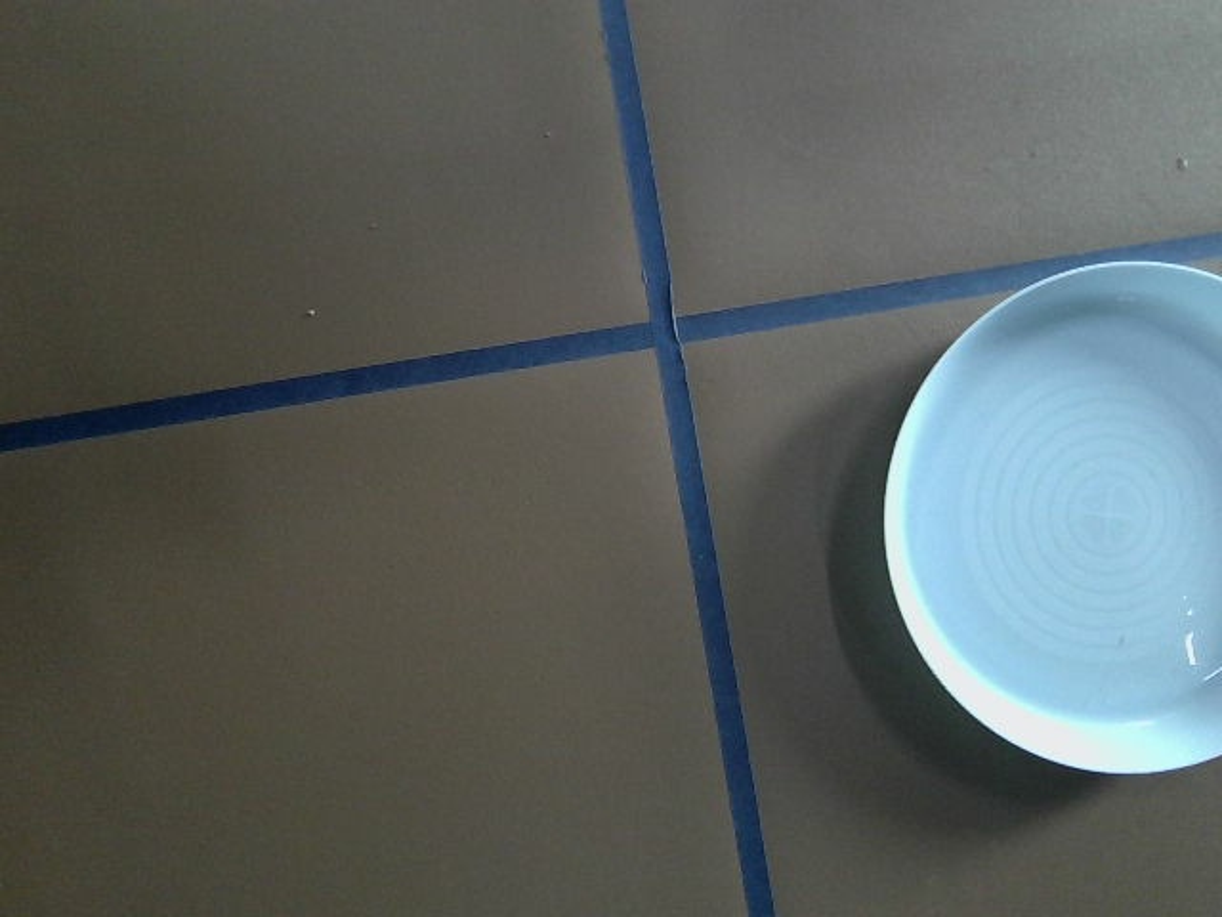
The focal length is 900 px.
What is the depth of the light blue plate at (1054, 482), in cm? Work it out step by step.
True size ~ 18.0 cm
Edge pixels: (1053, 277), (1053, 759)
Size in pixels = 759 - 277 = 482 px
Distance = focal length * true size / size in pixels = 900 * 18.0 / 482 = 33.6 cm
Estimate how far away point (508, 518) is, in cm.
33.1
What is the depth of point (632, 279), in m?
0.34
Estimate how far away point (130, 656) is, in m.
0.33
